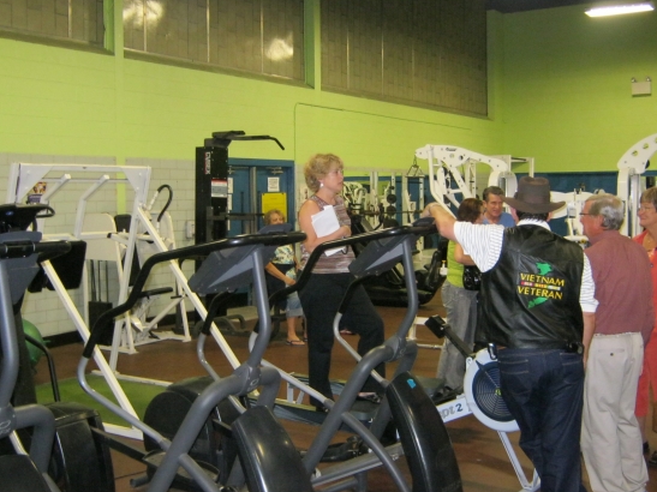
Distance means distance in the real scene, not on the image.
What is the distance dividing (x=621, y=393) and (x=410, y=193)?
34.0 ft

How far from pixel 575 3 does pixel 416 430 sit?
15138mm

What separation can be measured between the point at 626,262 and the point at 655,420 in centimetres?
106

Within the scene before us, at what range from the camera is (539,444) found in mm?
3136

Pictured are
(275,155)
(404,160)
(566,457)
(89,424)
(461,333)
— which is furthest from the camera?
(404,160)

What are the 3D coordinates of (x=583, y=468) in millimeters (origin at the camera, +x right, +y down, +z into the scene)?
(1436, 1257, 4375)

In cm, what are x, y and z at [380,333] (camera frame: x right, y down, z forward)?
(30, 50, 452)

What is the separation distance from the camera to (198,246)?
8.82 ft

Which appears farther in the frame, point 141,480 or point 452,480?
point 141,480

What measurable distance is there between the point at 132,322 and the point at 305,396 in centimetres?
313

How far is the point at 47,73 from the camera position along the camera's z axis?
26.8 ft

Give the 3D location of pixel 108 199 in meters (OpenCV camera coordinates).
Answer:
(-2.48, -0.52, 8.89)

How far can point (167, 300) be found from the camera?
31.3 feet

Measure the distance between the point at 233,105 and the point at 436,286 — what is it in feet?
11.7

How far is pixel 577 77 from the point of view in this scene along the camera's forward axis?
16305 mm

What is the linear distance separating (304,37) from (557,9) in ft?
23.9

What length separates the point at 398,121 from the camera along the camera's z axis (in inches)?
539

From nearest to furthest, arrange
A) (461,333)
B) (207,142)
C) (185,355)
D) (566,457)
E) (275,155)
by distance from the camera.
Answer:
(566,457) < (461,333) < (185,355) < (207,142) < (275,155)

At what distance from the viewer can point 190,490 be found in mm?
3844

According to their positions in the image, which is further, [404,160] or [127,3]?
[404,160]

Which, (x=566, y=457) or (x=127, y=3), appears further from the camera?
(x=127, y=3)

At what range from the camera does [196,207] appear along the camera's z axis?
912cm

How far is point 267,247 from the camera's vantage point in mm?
2883
